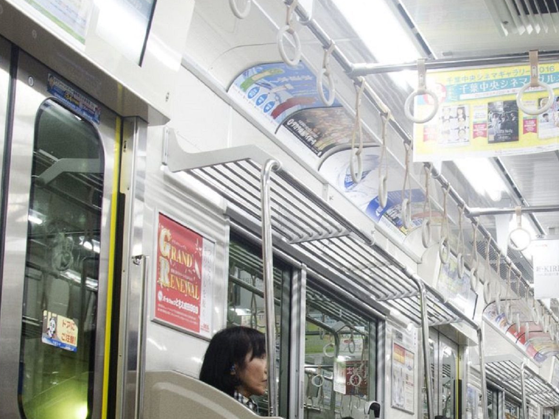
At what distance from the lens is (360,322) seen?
8.39 meters

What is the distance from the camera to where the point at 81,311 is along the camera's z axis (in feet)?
13.7

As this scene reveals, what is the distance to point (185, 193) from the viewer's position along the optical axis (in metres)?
5.10

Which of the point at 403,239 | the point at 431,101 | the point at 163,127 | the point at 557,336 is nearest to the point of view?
the point at 163,127

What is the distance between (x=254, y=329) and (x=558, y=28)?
111 inches

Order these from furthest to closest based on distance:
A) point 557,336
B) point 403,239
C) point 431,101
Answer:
point 557,336 > point 403,239 > point 431,101

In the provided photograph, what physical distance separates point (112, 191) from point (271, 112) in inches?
86.0

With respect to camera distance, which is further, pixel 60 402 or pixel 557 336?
pixel 557 336

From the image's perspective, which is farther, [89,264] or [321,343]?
[321,343]

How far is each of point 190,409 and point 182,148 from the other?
4.60 ft

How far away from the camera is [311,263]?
7.04 metres

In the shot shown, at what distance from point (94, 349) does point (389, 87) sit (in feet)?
14.5

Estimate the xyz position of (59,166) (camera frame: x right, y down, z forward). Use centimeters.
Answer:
(-80, -15, 419)

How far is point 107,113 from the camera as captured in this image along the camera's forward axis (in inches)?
178

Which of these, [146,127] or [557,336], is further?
[557,336]

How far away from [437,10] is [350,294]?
2217 mm

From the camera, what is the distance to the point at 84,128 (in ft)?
14.3

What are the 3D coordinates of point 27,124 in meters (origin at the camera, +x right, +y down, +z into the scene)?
(-0.88, -0.30, 4.03)

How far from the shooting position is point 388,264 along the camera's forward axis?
22.8ft

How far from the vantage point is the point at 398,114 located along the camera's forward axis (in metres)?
8.48

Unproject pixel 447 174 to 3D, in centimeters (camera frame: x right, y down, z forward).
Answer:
(149, -31, 977)

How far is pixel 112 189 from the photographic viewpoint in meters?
4.48

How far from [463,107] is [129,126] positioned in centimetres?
259
